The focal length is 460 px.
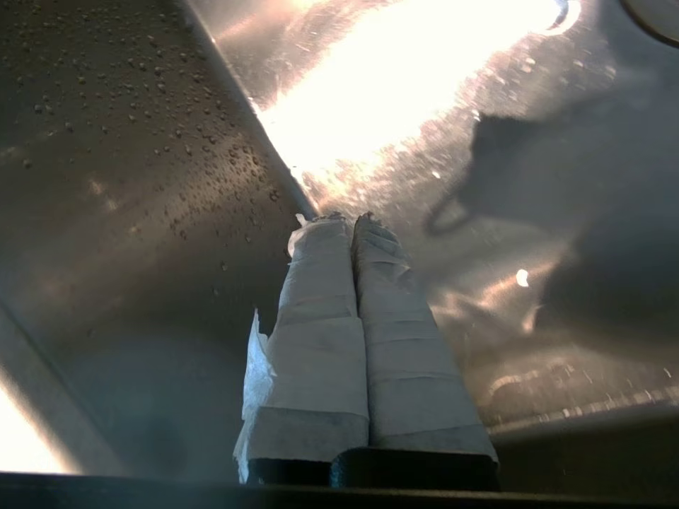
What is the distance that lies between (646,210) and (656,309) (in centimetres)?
6.2

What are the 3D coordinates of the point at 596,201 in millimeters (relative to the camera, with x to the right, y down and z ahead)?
(154, -32, 285)

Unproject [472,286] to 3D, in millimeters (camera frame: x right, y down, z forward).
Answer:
(92, 23, 325)

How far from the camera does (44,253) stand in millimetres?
171

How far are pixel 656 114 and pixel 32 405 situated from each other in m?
0.328

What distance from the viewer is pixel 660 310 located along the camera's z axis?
0.946 ft

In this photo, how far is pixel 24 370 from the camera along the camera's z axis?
153 millimetres

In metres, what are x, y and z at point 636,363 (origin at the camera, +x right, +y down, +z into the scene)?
(0.185, 0.069, 0.298)

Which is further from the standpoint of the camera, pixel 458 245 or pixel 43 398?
pixel 458 245

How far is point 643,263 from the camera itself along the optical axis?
28.4cm

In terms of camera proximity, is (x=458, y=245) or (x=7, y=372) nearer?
(x=7, y=372)

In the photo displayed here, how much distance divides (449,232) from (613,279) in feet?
0.333

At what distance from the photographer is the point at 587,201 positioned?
28.7 cm

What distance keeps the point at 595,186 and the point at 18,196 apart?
0.991ft

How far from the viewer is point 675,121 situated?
0.258m

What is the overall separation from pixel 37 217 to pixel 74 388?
0.070 m

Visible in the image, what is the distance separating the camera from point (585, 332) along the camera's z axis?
306 millimetres

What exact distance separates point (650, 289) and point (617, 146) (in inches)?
3.48

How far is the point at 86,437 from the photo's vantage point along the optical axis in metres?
0.161

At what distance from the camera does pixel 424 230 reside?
0.317 meters
